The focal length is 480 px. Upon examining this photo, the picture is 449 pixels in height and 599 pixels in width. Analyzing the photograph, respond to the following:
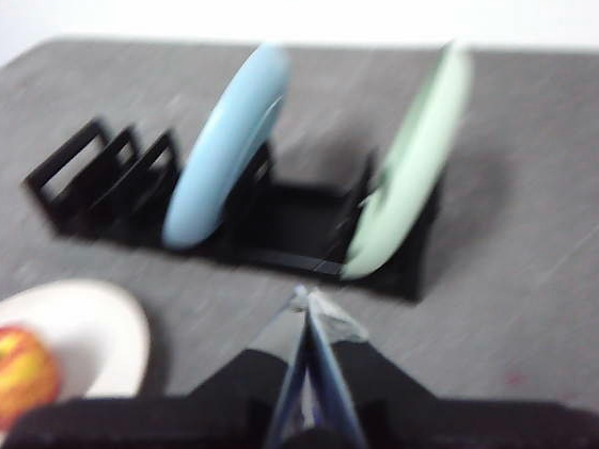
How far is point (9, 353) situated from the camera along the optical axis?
0.35 m

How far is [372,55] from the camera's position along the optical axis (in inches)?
29.53

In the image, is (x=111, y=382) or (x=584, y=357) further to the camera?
(x=111, y=382)

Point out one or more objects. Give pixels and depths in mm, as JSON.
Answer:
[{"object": "apple", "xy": [2, 374], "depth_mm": 339}, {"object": "plate", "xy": [87, 324], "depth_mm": 434}, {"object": "rack", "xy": [278, 228], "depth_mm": 498}]

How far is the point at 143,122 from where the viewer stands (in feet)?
2.29

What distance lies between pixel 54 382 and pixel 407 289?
0.28 m

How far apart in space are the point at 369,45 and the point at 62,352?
62.3 centimetres

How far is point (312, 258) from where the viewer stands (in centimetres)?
46.1

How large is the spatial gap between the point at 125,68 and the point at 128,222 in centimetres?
45.3

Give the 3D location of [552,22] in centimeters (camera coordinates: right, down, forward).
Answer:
(35.4, -28.3, 66.3)

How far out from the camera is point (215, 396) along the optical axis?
7.8 centimetres

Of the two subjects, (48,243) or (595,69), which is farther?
(595,69)

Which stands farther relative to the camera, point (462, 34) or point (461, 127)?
point (462, 34)

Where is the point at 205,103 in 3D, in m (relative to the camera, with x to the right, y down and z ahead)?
(-0.139, -0.179, 0.711)

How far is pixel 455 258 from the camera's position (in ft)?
1.45

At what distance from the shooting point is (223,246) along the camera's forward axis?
456 millimetres

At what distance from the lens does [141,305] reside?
0.46 meters

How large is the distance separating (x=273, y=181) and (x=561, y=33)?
478 millimetres
